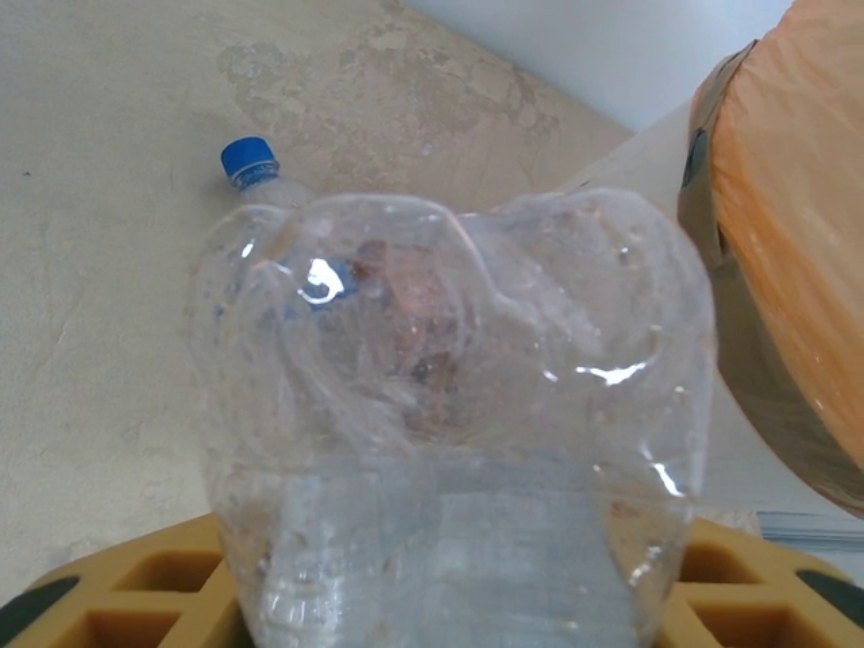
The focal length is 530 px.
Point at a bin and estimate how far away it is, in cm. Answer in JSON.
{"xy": [797, 243], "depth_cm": 19.1}
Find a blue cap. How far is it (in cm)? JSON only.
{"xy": [247, 159], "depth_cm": 30.8}
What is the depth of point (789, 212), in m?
0.193
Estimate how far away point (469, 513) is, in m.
0.044
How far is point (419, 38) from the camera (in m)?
0.495
